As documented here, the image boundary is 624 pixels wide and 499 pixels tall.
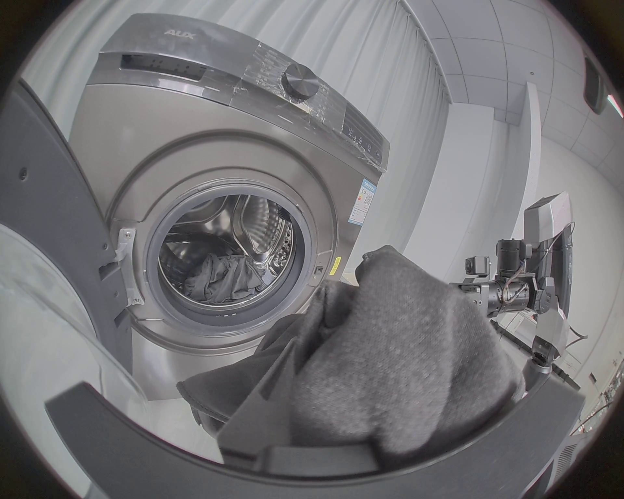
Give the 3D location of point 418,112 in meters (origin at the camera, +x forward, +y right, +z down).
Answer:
(1.205, 1.072, -1.366)

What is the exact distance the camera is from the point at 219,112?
0.159m

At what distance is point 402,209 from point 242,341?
1936mm

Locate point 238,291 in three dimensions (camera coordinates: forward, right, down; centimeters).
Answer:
(41.6, -19.2, 11.2)

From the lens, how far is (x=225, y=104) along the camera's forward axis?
0.158 meters

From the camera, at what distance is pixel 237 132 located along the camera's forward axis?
0.615 feet

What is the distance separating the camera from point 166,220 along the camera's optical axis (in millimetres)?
182

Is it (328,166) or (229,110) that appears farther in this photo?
(328,166)

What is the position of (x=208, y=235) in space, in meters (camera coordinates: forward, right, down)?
(0.480, -0.324, -0.043)

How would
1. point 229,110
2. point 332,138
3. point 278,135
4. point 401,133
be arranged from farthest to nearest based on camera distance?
point 401,133 > point 332,138 > point 278,135 > point 229,110

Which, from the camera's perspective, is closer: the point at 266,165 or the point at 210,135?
the point at 210,135

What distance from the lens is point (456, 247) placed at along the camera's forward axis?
5.962ft

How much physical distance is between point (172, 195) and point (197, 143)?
2.95 inches

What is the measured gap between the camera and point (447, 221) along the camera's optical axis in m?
1.893

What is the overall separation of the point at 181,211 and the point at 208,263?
0.797 ft

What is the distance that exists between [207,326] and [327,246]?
1.050 feet

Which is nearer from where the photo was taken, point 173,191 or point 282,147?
point 173,191

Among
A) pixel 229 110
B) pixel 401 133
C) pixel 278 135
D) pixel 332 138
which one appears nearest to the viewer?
pixel 229 110

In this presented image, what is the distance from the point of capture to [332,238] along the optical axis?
15.48 inches

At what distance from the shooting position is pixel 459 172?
1.699 m

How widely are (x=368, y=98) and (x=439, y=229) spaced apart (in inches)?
76.18

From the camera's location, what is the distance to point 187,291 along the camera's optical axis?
1.178ft

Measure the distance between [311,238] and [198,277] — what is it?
11.82 inches
